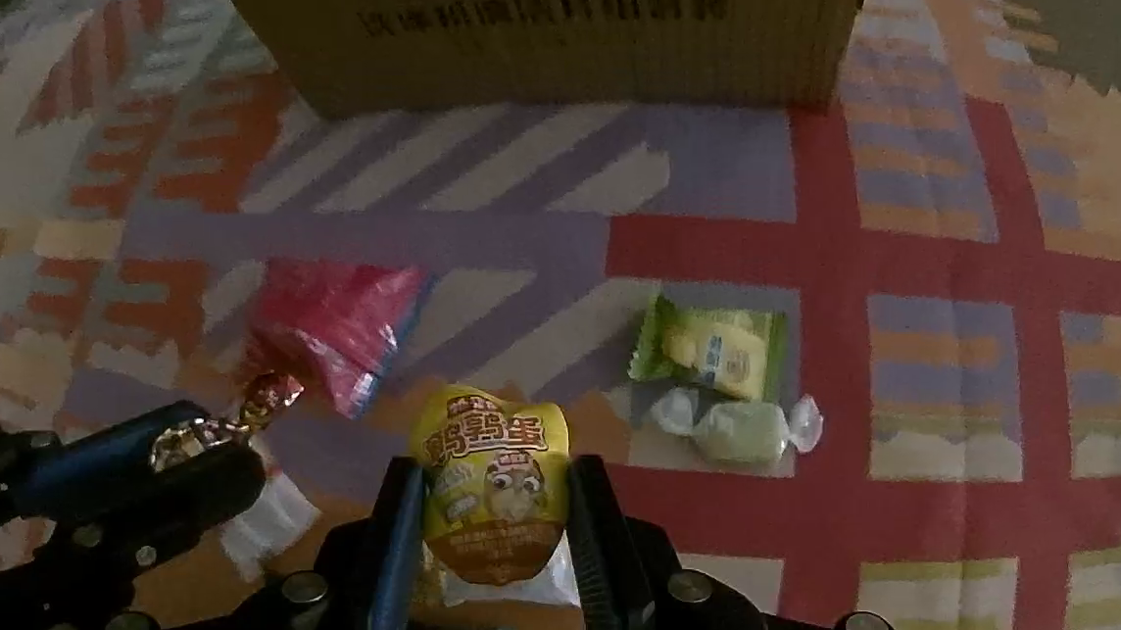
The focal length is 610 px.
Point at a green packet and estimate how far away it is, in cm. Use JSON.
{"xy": [733, 350], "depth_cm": 17.3}
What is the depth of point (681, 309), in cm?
18.2
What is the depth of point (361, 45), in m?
0.220
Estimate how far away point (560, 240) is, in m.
0.215
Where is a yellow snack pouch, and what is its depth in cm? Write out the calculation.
Pixel: (494, 460)
Edges: (487, 583), (490, 394)
Apparent size = sqrt((490 - 487)^2 + (583 - 394)^2) = 189 px
Physical size ≈ 3.9 cm
Depth = focal length * physical size / apparent size = 610 * 3.9 / 189 = 12.6 cm
